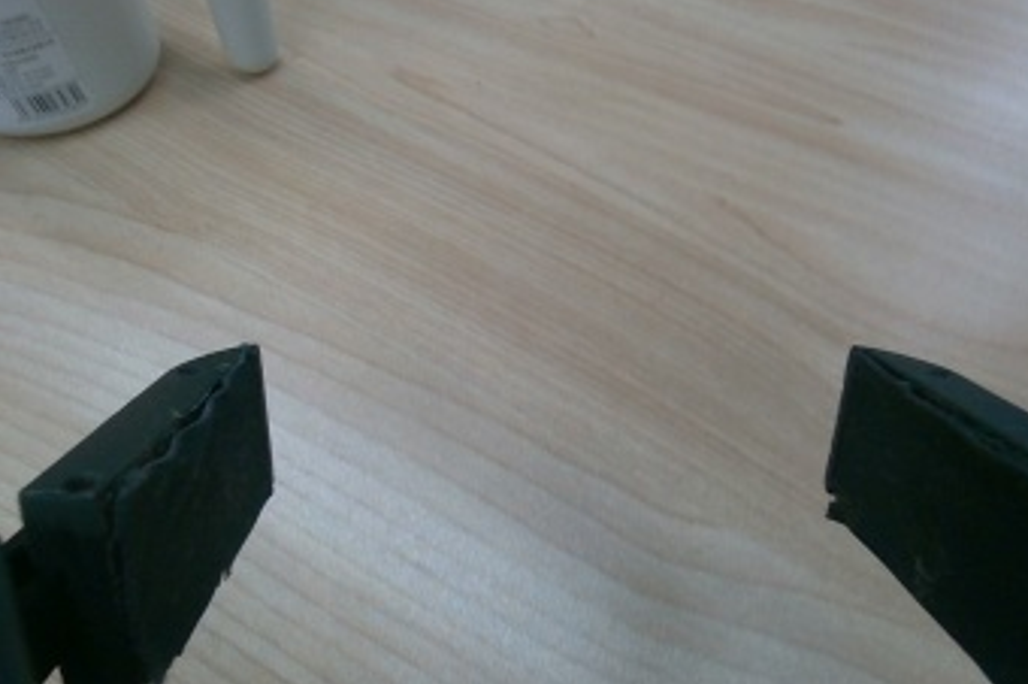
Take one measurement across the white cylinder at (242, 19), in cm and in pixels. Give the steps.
Physical span ≈ 1.8 cm
Edge pixels: (215, 25), (271, 14)
Apparent span = √((271 − 215)² + (25 − 14)²) = 57 px
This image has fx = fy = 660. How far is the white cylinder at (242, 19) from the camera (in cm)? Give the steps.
Distance from the camera = focal length × physical span ÷ apparent span = 660 × 1.8 ÷ 57 = 20.8 cm
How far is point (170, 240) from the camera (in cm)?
18.4
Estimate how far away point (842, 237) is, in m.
0.194
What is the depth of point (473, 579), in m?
0.139
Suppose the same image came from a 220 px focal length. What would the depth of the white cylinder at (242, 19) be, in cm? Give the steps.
Distance from the camera = focal length × physical span ÷ apparent span = 220 × 1.8 ÷ 57 = 6.9 cm
